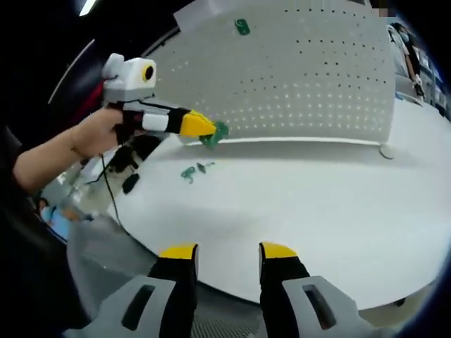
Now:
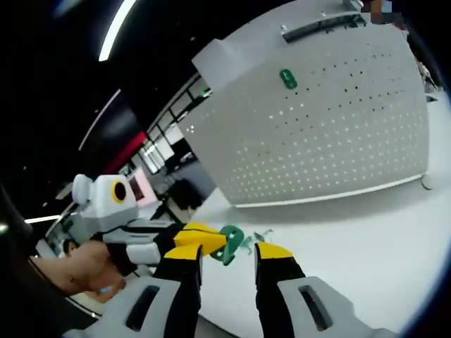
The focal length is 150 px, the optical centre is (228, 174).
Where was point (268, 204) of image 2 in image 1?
hidden
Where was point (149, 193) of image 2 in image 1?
hidden
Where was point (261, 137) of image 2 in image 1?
[211, 75]
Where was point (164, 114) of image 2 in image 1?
hidden
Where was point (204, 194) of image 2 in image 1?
hidden
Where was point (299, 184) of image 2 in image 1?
[244, 122]
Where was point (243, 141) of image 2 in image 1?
[195, 78]
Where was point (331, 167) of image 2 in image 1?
[276, 108]
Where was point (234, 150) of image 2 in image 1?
[186, 87]
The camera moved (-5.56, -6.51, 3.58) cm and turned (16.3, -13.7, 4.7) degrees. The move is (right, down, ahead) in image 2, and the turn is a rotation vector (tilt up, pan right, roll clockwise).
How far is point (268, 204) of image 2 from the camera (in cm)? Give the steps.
Match in image 1: hidden, so can't triangulate
Estimated depth ≈ 47.2 cm
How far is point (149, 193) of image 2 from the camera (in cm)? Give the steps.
Match in image 1: hidden, so can't triangulate
Estimated depth ≈ 78.1 cm
